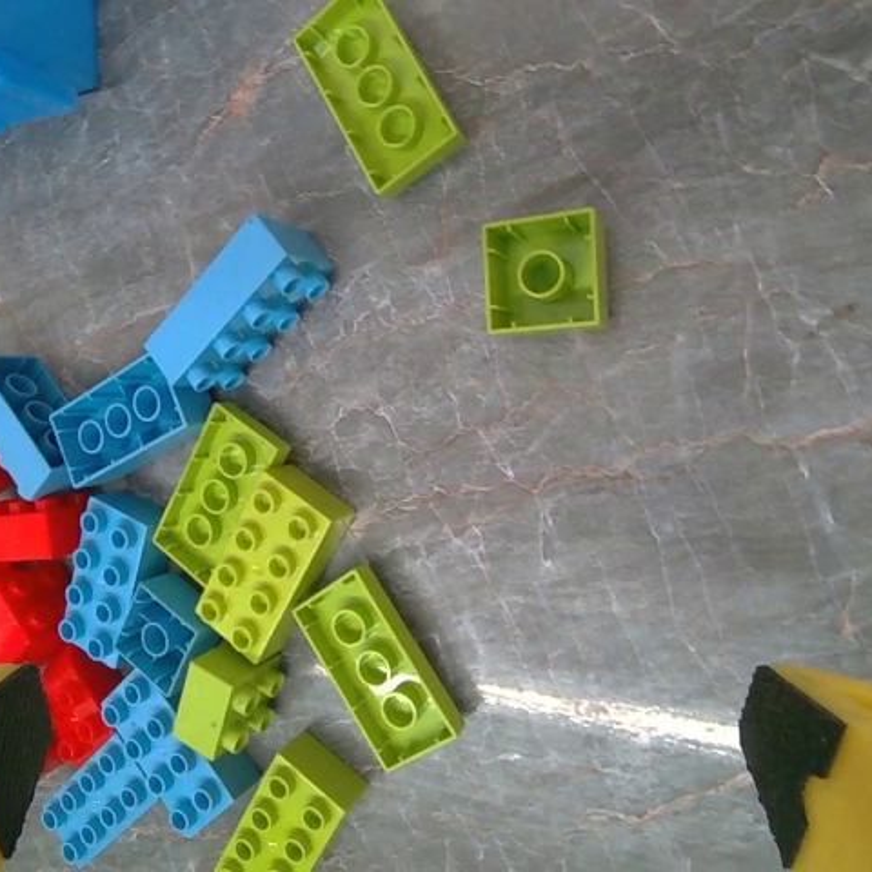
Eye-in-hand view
Suppose you tipped the photo onto its side so its top edge faced right. Which of the red lego at 9,531 or the green lego at 396,126 would sit nearer the left edge? -> the red lego
If a cover slid in from the right edge of the image, would the green lego at 396,126 be hidden after or before the red lego at 9,531? -> before
In 'from the camera, the green lego at 396,126 is on the ___ of the lime green brick at 547,258', which option is incorrect, left or right? -> right
After turning the image 90 degrees clockwise, is the red lego at 9,531 above or below the lime green brick at 547,258? -> above
Rotating the picture 90 degrees counterclockwise, which would sit farther right, the red lego at 9,531 or the green lego at 396,126? -> the red lego
